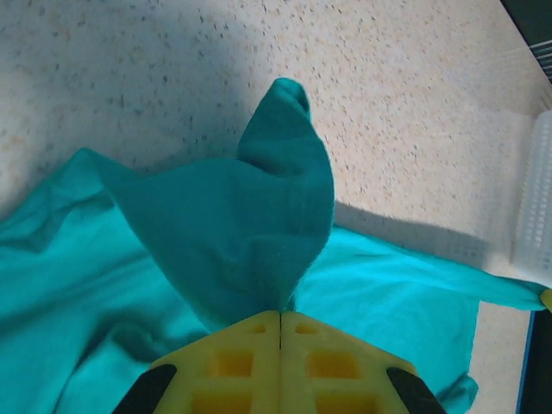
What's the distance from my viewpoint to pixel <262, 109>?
198 millimetres

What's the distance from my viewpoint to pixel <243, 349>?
71 millimetres

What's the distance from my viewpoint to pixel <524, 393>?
673 millimetres

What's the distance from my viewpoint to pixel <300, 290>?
267 millimetres

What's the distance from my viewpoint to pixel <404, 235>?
354 millimetres

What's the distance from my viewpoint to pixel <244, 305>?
122 millimetres

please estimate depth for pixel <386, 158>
325 millimetres

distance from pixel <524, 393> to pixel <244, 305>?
828 millimetres

